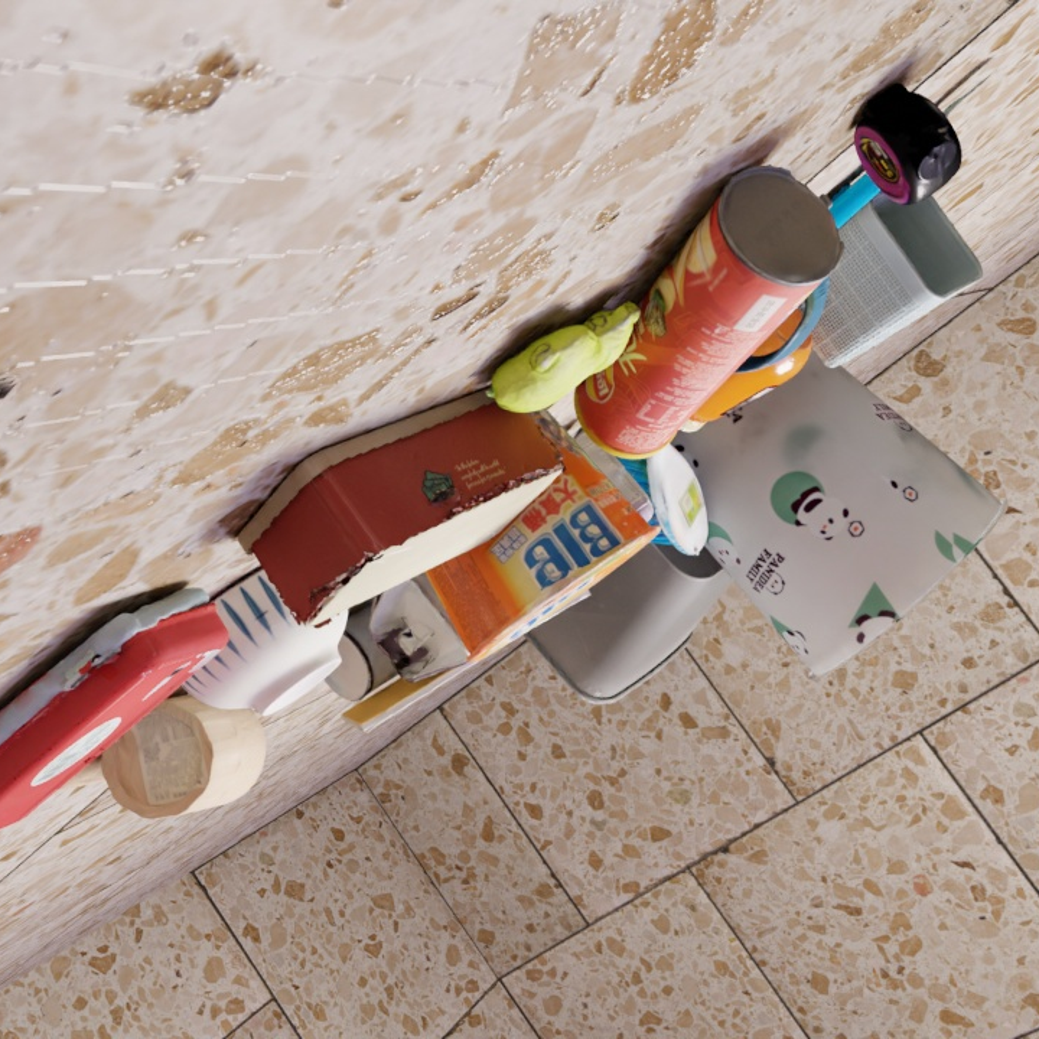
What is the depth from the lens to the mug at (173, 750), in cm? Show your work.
Edge pixels: (100, 759), (265, 759)
Physical size parallel to the image plane ≈ 11.5 cm
Size in the image = 265 - 100 = 165 px
Focal length ≈ 1320 px
Depth = focal length * physical size / size in the image = 1320 * 11.5 / 165 = 92.0 cm
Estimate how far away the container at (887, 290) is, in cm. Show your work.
Edge pixels: (815, 348), (968, 245)
Physical size parallel to the image plane ≈ 13.8 cm
Size in the image = sqrt((968 - 815)^2 + (348 - 245)^2) = 184 px
Depth = focal length * physical size / size in the image = 1320 * 13.8 / 184 = 99.0 cm
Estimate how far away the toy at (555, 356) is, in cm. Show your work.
Edge pixels: (495, 404), (637, 306)
Physical size parallel to the image plane ≈ 9.3 cm
Size in the image = sqrt((637 - 495)^2 + (404 - 306)^2) = 173 px
Depth = focal length * physical size / size in the image = 1320 * 9.3 / 173 = 71.0 cm
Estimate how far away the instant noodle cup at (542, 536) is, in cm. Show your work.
Edge pixels: (444, 615), (626, 474)
Physical size parallel to the image plane ≈ 14.8 cm
Size in the image = sqrt((626 - 444)^2 + (615 - 474)^2) = 230 px
Depth = focal length * physical size / size in the image = 1320 * 14.8 / 230 = 84.9 cm
